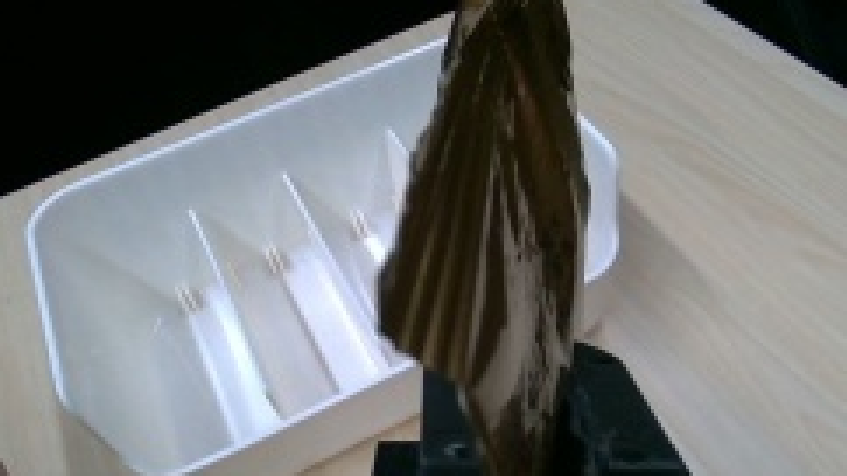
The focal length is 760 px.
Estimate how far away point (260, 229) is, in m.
0.395
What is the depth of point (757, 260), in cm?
38.1
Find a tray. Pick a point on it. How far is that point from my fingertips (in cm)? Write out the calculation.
Where the fingertips would meet: pixel (500, 387), depth ≈ 11.2 cm
Tray: pixel (96, 229), depth ≈ 35.5 cm
Ahead = object depth − fingertip depth = 35.5 − 11.2 = 24.3 cm
Right of the fingertips ≈ -16.9 cm
Down from the fingertips ≈ -5.9 cm
Total distance = √(ahead² + right² + down²) = √(24.3² + (-16.9)² + (-5.9)²) = 30.2 cm
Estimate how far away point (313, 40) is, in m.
1.164
